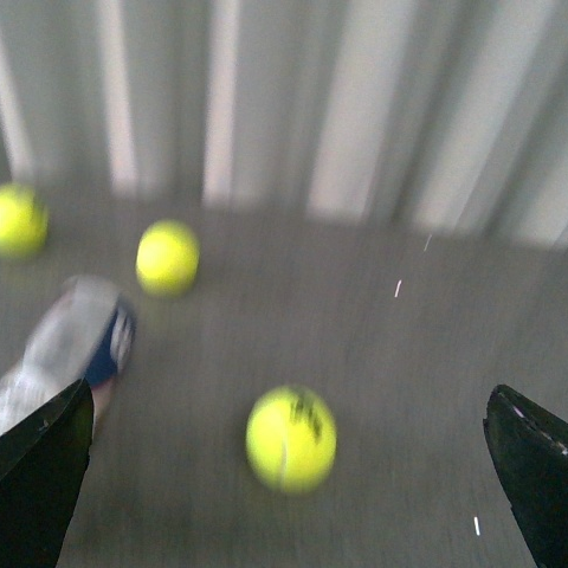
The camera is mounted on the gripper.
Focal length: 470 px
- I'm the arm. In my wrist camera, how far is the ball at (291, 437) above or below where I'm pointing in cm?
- down: 18.4 cm
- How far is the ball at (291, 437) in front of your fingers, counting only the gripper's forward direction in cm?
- 15.7 cm
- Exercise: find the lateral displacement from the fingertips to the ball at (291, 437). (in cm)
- right: 2.5 cm
